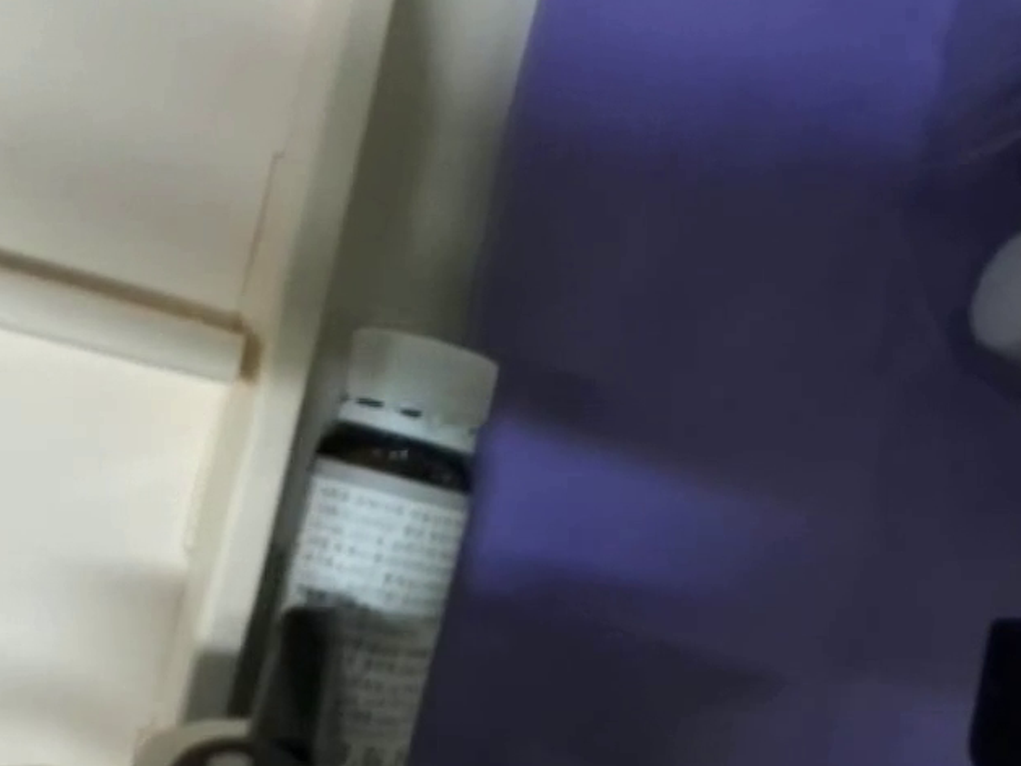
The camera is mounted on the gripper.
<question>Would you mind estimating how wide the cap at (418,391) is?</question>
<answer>The cap at (418,391): about 1.4 cm.</answer>
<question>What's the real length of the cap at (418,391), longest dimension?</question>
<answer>Somewhere around 2.1 cm.</answer>
